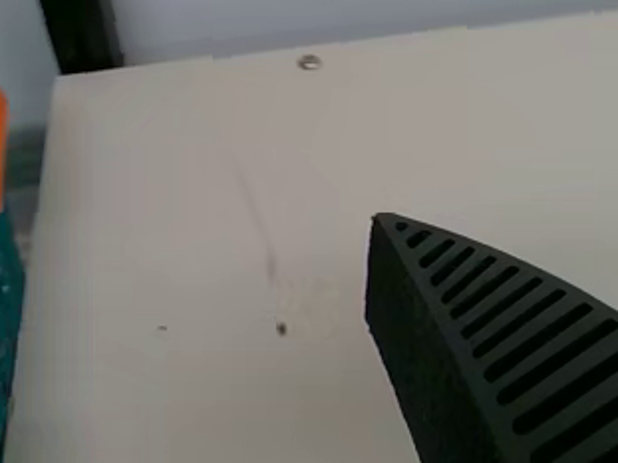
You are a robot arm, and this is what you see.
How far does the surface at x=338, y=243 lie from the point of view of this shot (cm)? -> 40.6 centimetres
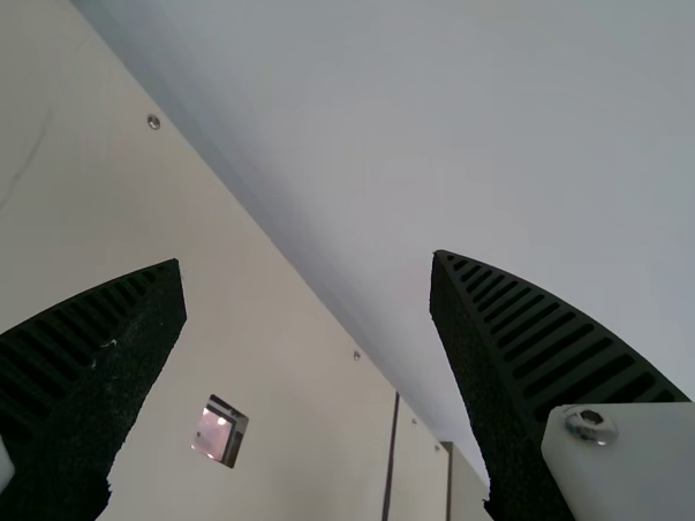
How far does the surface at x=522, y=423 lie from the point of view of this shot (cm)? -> 7.4 centimetres
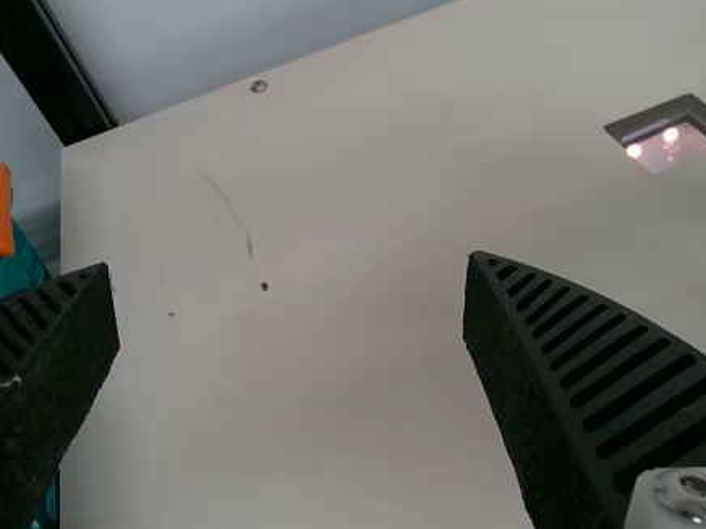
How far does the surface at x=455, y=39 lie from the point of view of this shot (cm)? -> 48.8 centimetres
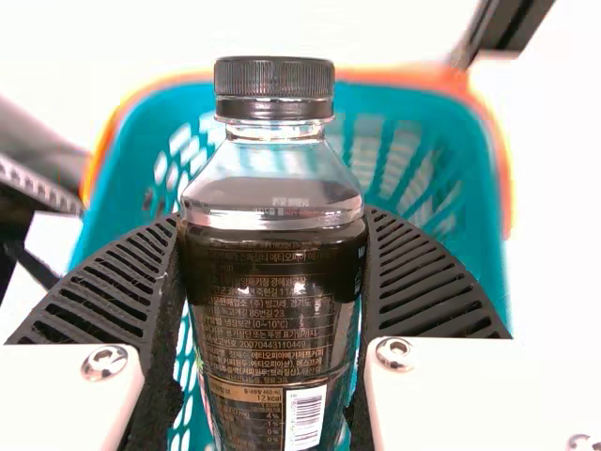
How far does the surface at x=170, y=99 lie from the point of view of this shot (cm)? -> 27.2 centimetres
